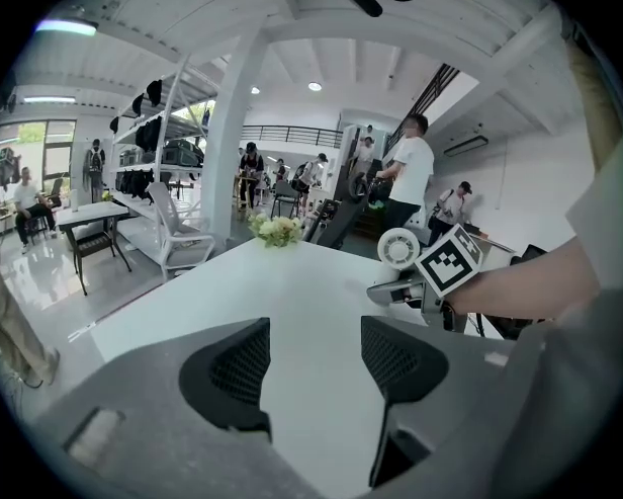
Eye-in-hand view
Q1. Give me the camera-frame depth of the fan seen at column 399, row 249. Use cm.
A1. 24.7 cm.

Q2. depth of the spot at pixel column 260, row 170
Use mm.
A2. 2764 mm.

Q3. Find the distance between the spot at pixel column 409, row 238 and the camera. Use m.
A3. 0.238 m.

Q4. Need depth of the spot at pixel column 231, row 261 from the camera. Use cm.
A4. 36.0 cm.

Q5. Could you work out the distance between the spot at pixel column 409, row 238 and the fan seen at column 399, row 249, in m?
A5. 0.025 m.

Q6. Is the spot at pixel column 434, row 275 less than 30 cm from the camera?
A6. Yes.

